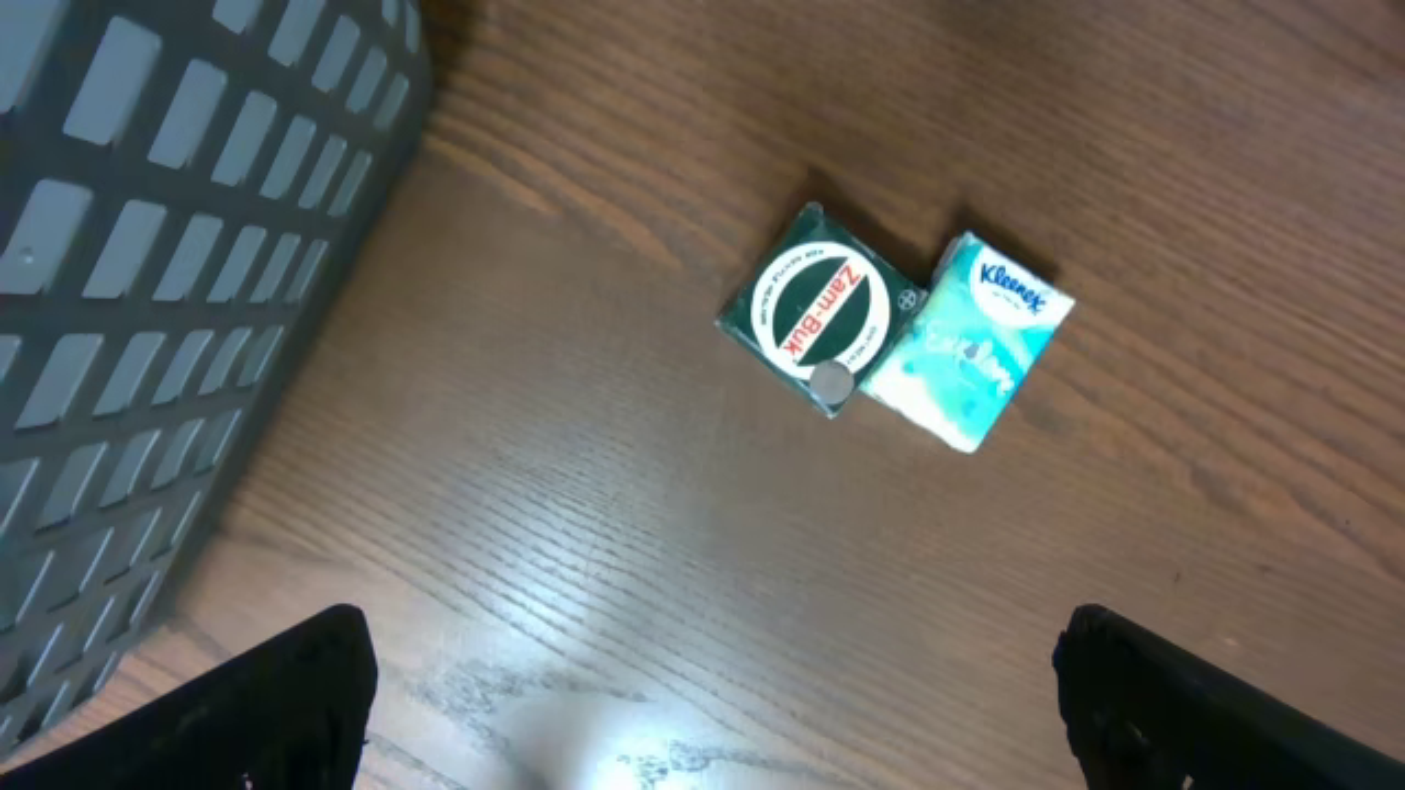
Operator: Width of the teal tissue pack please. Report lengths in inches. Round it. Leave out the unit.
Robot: 2
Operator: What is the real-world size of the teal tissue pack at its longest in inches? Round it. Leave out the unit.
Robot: 3
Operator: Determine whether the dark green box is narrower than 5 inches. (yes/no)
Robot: yes
